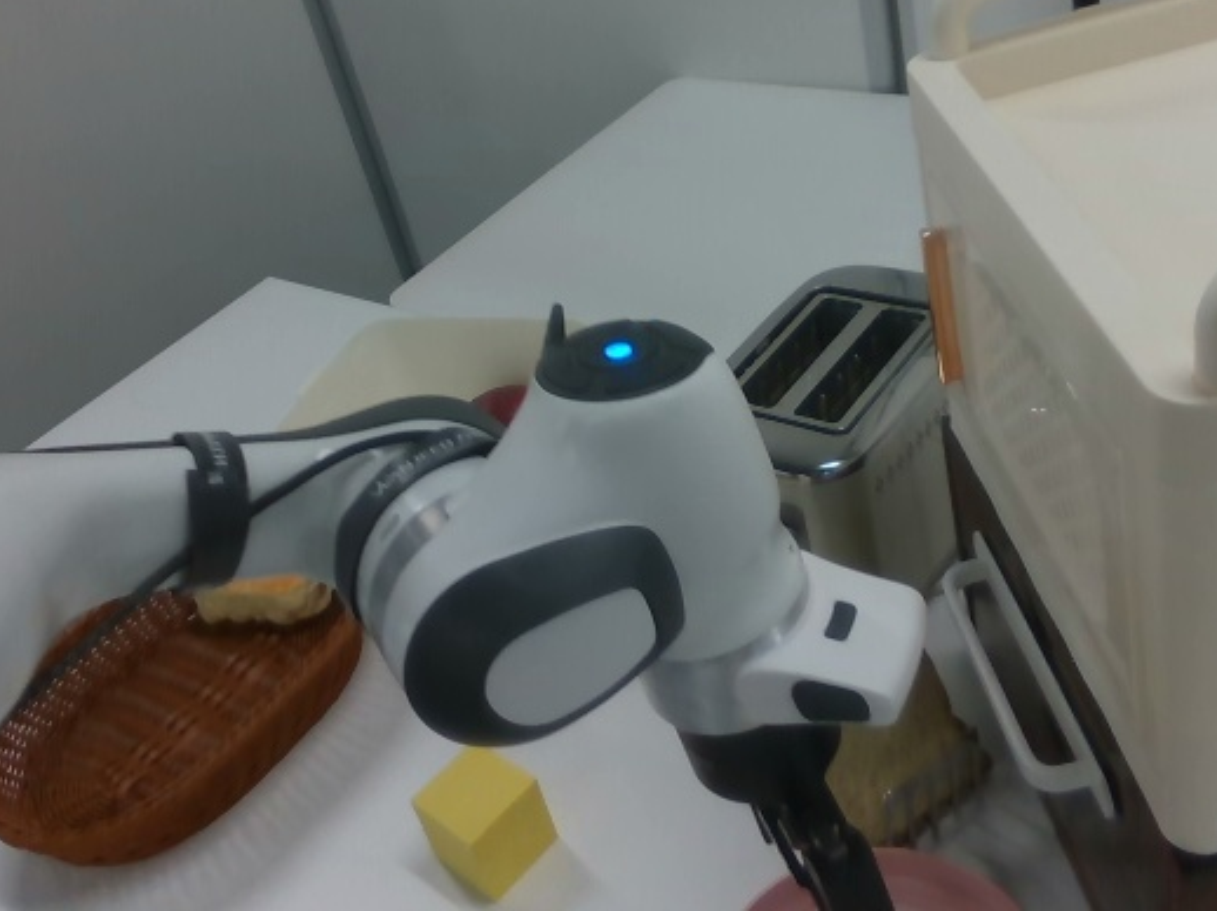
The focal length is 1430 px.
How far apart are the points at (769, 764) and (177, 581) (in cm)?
26.8
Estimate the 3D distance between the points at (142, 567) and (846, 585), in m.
0.295
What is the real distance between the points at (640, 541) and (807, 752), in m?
0.163
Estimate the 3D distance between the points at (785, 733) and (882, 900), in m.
0.093
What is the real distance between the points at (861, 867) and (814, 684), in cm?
10.6
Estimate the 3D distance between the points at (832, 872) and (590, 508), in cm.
22.0
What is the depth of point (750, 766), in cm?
63.4
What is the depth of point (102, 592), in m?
0.561
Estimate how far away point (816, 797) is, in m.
0.652
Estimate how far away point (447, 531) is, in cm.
54.6
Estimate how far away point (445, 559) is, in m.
0.535
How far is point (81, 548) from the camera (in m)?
0.531
